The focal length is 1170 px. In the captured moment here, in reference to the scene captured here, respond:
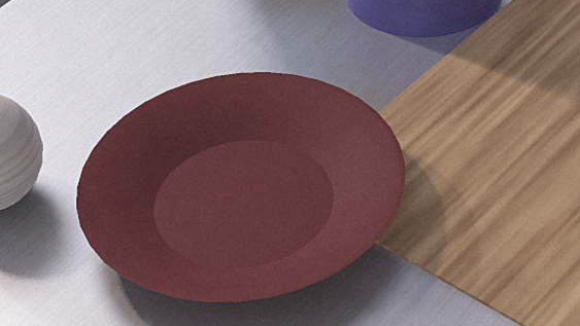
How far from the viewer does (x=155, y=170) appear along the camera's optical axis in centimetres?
55.4

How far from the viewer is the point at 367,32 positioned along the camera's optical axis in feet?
2.08

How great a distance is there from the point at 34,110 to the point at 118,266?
15.0 cm

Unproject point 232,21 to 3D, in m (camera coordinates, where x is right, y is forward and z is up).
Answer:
(-0.032, 0.651, 0.079)

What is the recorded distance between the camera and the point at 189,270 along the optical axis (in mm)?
502

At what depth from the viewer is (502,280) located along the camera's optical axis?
49.6cm

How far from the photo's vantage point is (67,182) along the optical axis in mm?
566

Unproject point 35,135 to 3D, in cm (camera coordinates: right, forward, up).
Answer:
(-11.8, 53.8, 1.3)

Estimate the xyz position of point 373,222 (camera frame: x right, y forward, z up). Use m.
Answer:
(0.036, 0.502, -0.026)

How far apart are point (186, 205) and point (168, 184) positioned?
1.8cm

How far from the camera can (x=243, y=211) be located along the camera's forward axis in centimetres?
53.3

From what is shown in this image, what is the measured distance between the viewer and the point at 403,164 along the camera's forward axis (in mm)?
524

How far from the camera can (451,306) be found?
49.0 cm

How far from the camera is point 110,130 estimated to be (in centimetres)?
55.8
